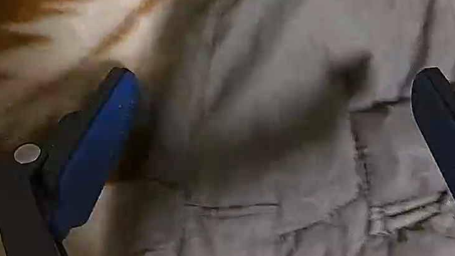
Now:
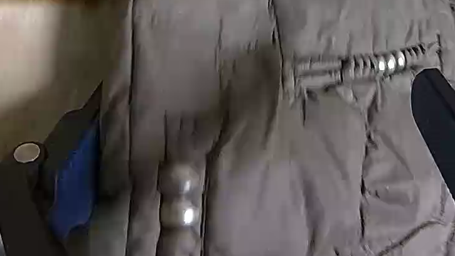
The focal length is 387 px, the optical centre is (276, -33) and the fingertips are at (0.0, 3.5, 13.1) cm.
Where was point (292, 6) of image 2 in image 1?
[383, 154]
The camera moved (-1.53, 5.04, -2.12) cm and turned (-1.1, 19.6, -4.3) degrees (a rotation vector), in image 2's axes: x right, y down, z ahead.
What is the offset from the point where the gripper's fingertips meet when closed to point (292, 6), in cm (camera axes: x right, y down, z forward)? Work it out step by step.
In image 1: (383, 154)
Lens distortion: too large to triangulate
Estimated depth ~ 14.8 cm
Right of the camera = (x - centre x) * depth / focal length = (292 - 276) * 14.8 / 387 = 0.6 cm
Down from the camera = (y - centre y) * depth / focal length = (6 - (-33)) * 14.8 / 387 = 1.5 cm
From the fingertips = (right, down, depth) - fingertips = (0.6, 1.5, 14.8) - (0.0, 3.5, 13.1) = (0.6, -2.0, 1.7) cm
Between the fingers? no
